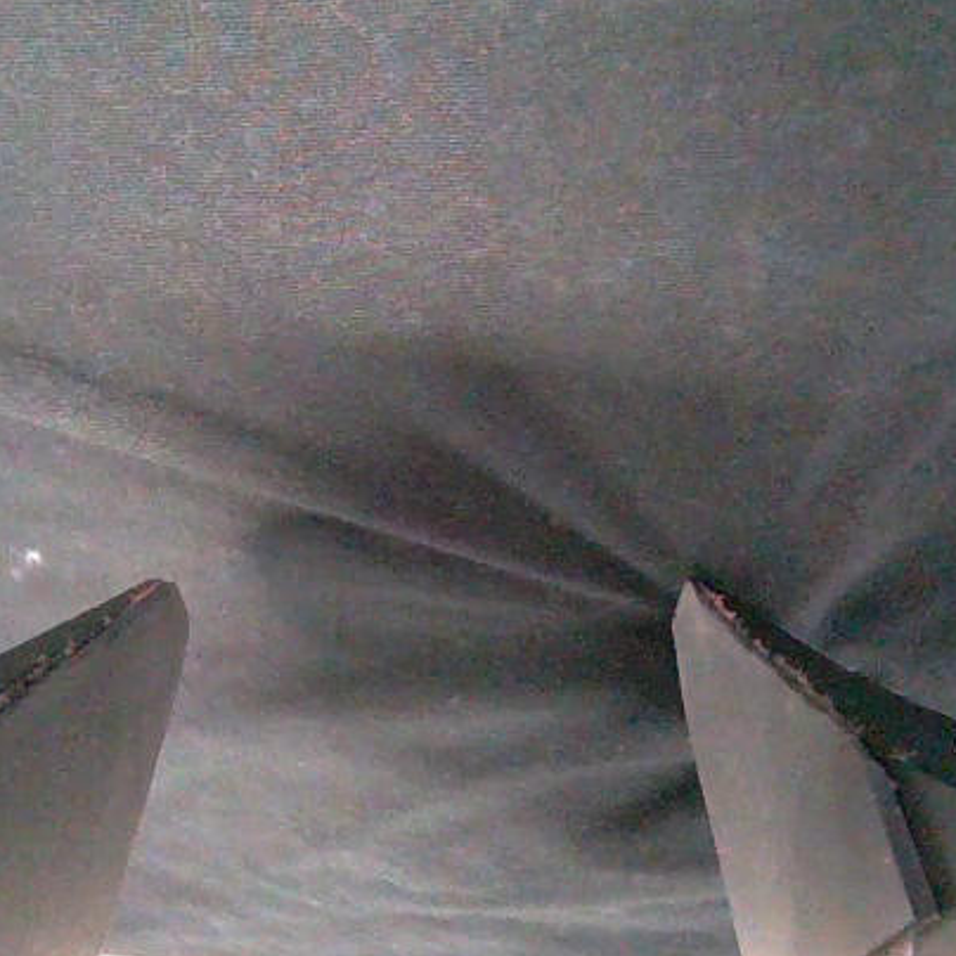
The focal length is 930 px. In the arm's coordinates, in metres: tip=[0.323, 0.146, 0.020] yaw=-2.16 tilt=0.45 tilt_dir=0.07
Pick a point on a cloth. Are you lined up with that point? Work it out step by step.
Cloth: at (472, 275)
Where the gripper would land: (440, 585)
Offset right in the picture ≈ 0.005 m
Offset up in the picture ≈ 0.053 m
Picture right, in the arm's axes = (cos(yaw), sin(yaw)) = (cos(-2.16), sin(-2.16)) = (-0.556, -0.831)
Picture up, in the arm's axes = (-sin(yaw), cos(yaw)) = (0.831, -0.556)
Move = offset right × picture right + offset up × picture up = 0.005 × (-0.556, -0.831) + 0.053 × (0.831, -0.556) = (0.041, -0.034) m
New position = tip + move = (0.323, 0.146) + (0.041, -0.034) = (0.364, 0.112) m
Length of the move = √(0.041² + (-0.034)²) = 0.053 m
Lined up (within 0.02 m)? 0.053 ≥ 0.02, so no
